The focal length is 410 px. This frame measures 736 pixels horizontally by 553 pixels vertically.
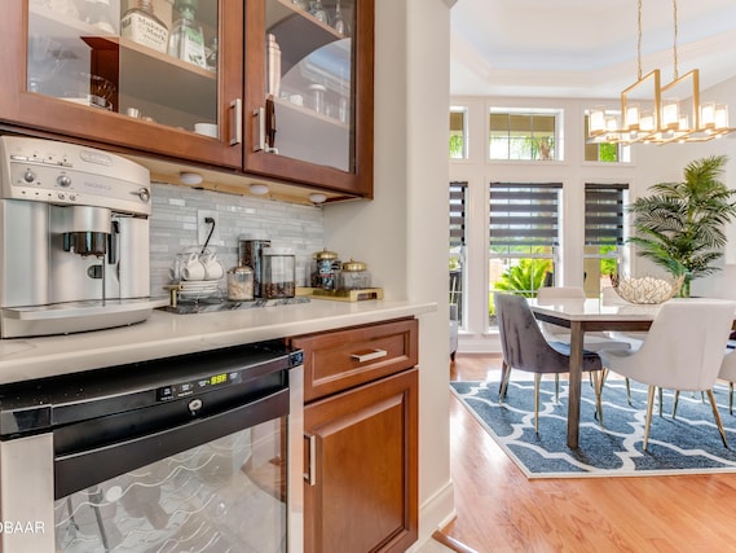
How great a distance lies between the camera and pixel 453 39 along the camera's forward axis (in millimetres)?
3963

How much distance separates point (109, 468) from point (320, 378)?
514mm

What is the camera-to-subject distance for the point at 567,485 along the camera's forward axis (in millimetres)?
1999

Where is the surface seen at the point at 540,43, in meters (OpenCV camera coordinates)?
(1.79, -2.43, 4.30)

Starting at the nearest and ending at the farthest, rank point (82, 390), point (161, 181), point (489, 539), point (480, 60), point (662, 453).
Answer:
point (82, 390) → point (161, 181) → point (489, 539) → point (662, 453) → point (480, 60)

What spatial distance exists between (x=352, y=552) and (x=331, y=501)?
201mm

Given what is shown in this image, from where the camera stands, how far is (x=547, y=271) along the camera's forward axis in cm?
514

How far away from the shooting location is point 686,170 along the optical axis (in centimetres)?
472

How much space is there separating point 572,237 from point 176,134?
16.4 feet

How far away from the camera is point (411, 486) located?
1364 mm

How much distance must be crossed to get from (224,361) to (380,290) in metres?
0.86

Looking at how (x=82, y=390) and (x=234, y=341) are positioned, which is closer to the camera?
(x=82, y=390)

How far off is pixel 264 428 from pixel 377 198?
102cm

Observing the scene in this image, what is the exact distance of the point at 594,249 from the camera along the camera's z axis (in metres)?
5.17

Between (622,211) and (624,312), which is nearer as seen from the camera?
(624,312)

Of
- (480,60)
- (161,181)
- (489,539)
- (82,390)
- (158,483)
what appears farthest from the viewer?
(480,60)

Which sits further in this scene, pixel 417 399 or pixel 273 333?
pixel 417 399

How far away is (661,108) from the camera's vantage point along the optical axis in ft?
10.1

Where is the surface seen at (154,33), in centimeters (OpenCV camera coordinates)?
(-57, -65, 107)

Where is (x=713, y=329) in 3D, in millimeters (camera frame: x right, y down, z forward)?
(1852, 286, 2245)

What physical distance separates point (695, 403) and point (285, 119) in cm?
362

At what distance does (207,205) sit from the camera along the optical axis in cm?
142

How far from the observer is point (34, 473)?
57 cm
